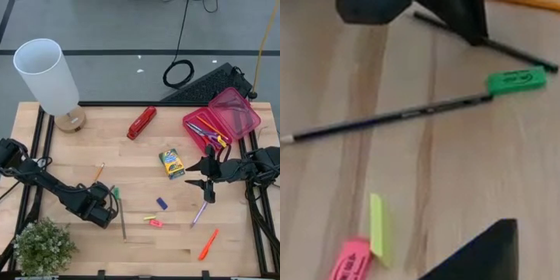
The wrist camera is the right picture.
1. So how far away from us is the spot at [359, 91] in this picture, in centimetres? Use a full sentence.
The spot at [359, 91] sits 45.1 centimetres from the camera.
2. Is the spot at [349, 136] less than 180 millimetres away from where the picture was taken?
no
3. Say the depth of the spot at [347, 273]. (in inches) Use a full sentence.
The camera sees the spot at [347, 273] at a depth of 13.2 inches.
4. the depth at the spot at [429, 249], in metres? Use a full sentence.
From the viewpoint of this photo, the spot at [429, 249] is 0.338 metres away.
